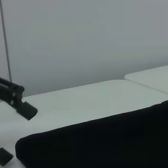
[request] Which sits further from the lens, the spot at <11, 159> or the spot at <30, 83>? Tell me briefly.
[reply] That would be the spot at <30, 83>.
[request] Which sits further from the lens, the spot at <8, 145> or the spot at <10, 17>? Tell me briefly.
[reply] That would be the spot at <10, 17>.
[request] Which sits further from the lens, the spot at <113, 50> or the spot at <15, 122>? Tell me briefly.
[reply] That would be the spot at <113, 50>.
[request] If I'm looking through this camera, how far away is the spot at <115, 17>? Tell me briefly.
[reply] The depth is 912 mm.
